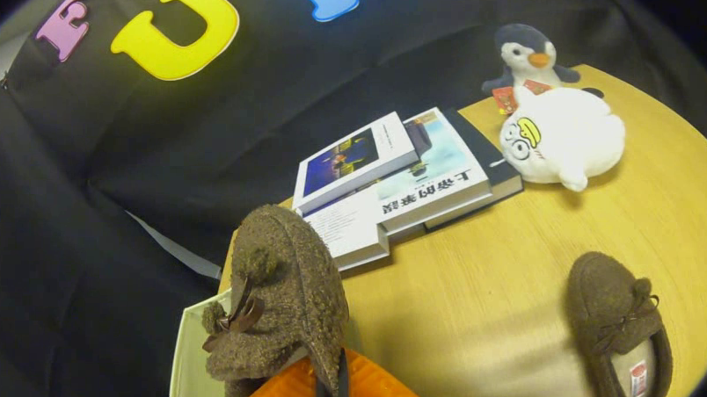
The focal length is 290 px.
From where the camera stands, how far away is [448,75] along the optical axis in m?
0.642

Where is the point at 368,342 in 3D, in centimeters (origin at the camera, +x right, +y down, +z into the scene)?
(2.4, 21.8, 34.0)

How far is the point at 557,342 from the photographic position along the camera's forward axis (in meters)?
0.215

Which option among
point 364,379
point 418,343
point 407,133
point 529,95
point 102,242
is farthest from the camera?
point 102,242

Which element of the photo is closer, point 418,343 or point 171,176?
point 418,343

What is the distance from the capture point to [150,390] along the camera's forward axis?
0.492 metres

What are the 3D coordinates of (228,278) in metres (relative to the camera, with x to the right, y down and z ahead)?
(-0.321, 0.229, 0.660)

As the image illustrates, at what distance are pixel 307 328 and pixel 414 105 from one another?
70.0cm

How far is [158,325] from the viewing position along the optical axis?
0.661 metres

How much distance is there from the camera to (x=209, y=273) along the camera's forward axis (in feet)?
3.194

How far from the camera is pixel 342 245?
0.399 meters

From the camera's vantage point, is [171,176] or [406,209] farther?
[171,176]

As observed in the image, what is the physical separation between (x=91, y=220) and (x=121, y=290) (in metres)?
0.279

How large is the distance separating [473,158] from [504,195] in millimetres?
74

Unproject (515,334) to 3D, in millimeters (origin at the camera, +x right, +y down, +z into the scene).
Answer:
(187, 164, 252)

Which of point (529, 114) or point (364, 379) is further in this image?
point (529, 114)

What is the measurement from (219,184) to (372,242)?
59.7 cm

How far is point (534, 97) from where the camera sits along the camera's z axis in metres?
0.341

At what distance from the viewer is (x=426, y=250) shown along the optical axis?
39.7 cm

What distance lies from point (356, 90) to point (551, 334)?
673 mm

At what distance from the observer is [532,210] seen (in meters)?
0.346

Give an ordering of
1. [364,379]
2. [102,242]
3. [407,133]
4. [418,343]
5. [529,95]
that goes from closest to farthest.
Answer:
[364,379] → [418,343] → [529,95] → [407,133] → [102,242]

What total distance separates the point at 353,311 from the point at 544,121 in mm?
410
